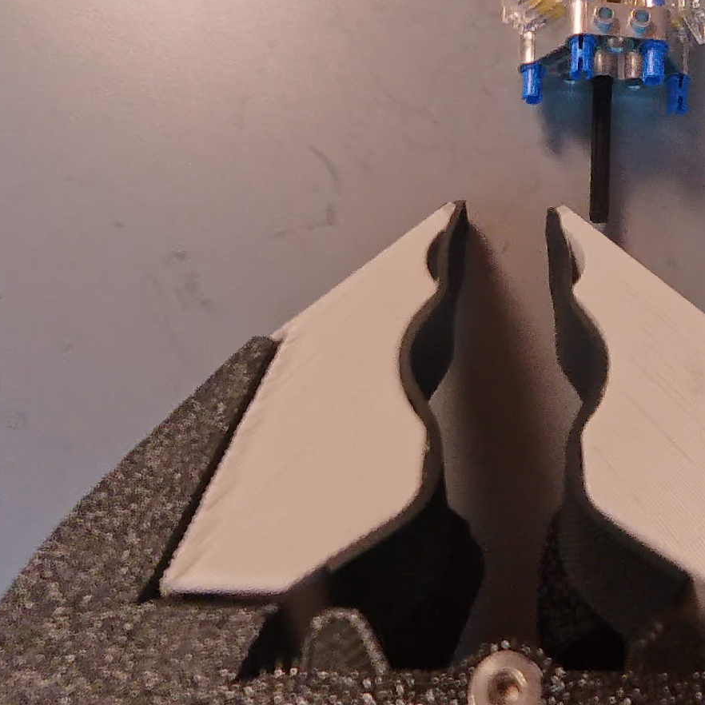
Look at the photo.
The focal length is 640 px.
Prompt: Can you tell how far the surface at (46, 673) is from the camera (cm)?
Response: 6.9cm.

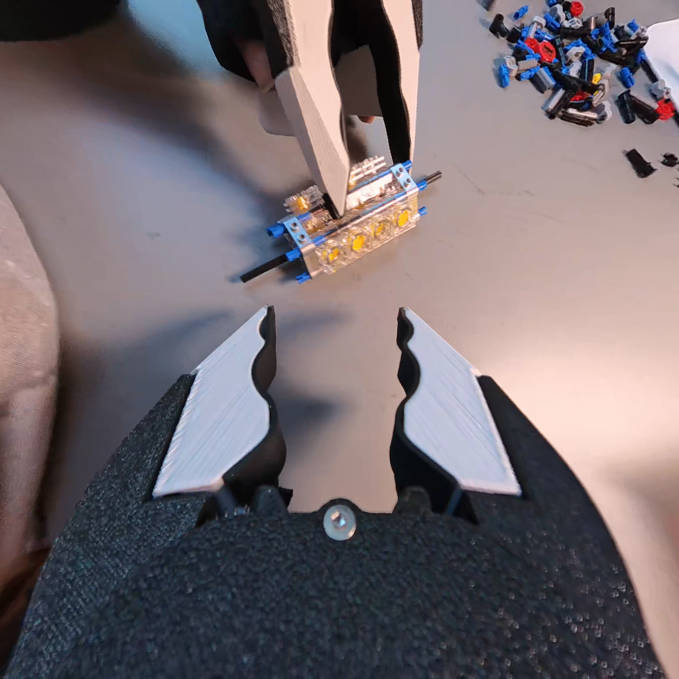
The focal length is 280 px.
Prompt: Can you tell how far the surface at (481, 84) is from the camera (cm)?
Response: 21.9cm.

